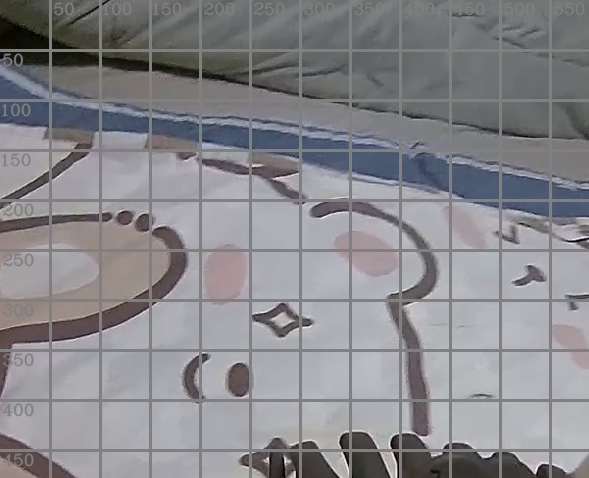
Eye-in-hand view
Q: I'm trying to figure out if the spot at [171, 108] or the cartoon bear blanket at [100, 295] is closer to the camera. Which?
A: The cartoon bear blanket at [100, 295]
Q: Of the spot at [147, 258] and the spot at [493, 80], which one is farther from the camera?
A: The spot at [493, 80]
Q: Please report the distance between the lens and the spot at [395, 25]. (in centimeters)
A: 67.8 cm
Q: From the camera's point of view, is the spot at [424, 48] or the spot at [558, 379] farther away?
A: The spot at [424, 48]
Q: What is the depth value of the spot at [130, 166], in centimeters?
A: 46.9 cm
